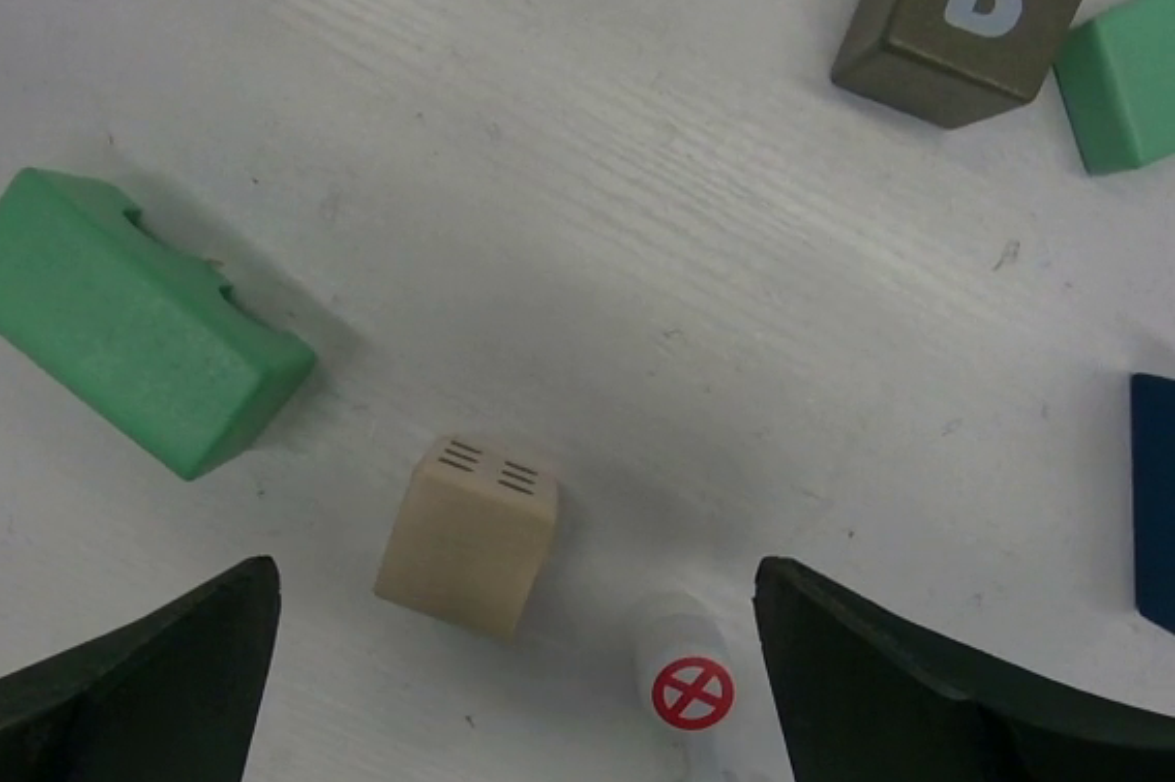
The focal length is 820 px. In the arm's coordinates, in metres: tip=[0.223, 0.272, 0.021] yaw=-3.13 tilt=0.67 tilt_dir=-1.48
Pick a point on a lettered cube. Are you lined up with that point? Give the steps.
Lettered cube: pixel (956, 36)
Going straight down, the gripper lands at: (525, 548)
Error right in the image ~ 0.073 m
Error up in the image ~ 0.091 m
Image right, in the arm's axes = (cos(yaw), sin(yaw)) = (cos(-3.13), sin(-3.13)) = (-1.000, -0.012)
Image up, in the arm's axes = (-sin(yaw), cos(yaw)) = (0.012, -1.000)
Move = error right * image right + error up * image up = 0.073 * (-1.000, -0.012) + 0.091 * (0.012, -1.000) = (-0.072, -0.092) m
Goal = tip + move = (0.223, 0.272) + (-0.072, -0.092) = (0.151, 0.180) m
Length of the move = sqrt((-0.072)**2 + (-0.092)**2) = 0.117 m
Lined up (within 0.02 m)? 0.117 >= 0.02, so no
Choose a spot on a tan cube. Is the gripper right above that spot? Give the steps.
Tan cube: pixel (474, 532)
Going straight down, the gripper lands at: (525, 548)
Error right in the image ~ -0.010 m
Error up in the image ~ 0.003 m
Image right, in the arm's axes = (cos(yaw), sin(yaw)) = (cos(-3.13), sin(-3.13)) = (-1.000, -0.012)
Image up, in the arm's axes = (-sin(yaw), cos(yaw)) = (0.012, -1.000)
Move = error right * image right + error up * image up = -0.010 * (-1.000, -0.012) + 0.003 * (0.012, -1.000) = (0.010, -0.003) m
Goal = tip + move = (0.223, 0.272) + (0.010, -0.003) = (0.233, 0.269) m
Length of the move = sqrt(0.010**2 + (-0.003)**2) = 0.010 m
Lined up (within 0.02 m)? 0.010 < 0.02, so yes
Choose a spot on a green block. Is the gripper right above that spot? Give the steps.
Green block: pixel (121, 315)
Going straight down, the gripper lands at: (525, 548)
Error right in the image ~ -0.076 m
Error up in the image ~ 0.044 m
Image right, in the arm's axes = (cos(yaw), sin(yaw)) = (cos(-3.13), sin(-3.13)) = (-1.000, -0.012)
Image up, in the arm's axes = (-sin(yaw), cos(yaw)) = (0.012, -1.000)
Move = error right * image right + error up * image up = -0.076 * (-1.000, -0.012) + 0.044 * (0.012, -1.000) = (0.077, -0.043) m
Goal = tip + move = (0.223, 0.272) + (0.077, -0.043) = (0.300, 0.229) m
Length of the move = sqrt(0.077**2 + (-0.043)**2) = 0.088 m
Lined up (within 0.02 m)? 0.088 >= 0.02, so no
